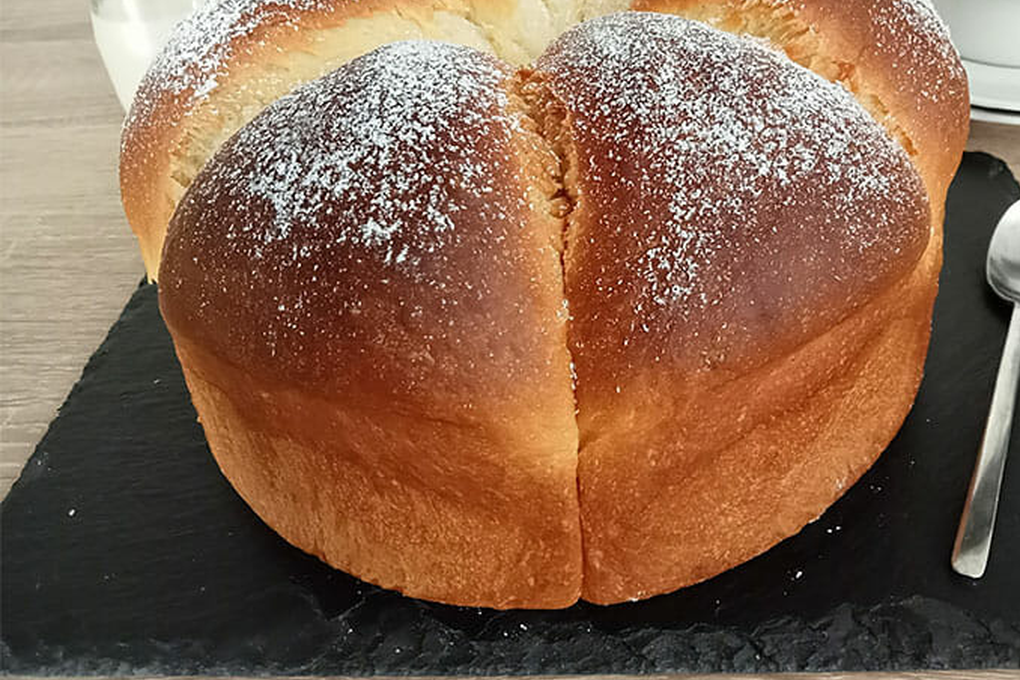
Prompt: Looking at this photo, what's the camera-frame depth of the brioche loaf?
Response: Maybe 38.4 cm.

